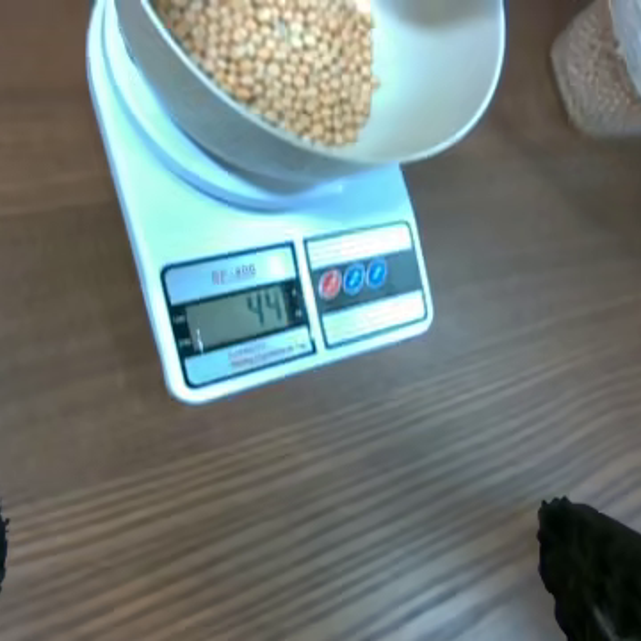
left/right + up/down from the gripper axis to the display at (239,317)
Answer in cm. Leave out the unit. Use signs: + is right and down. -2.1, 4.4
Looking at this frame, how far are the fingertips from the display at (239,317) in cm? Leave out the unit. 17.6
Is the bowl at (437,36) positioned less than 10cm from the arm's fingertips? no
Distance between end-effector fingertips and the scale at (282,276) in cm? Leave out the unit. 18.9
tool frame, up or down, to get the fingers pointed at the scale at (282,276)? down
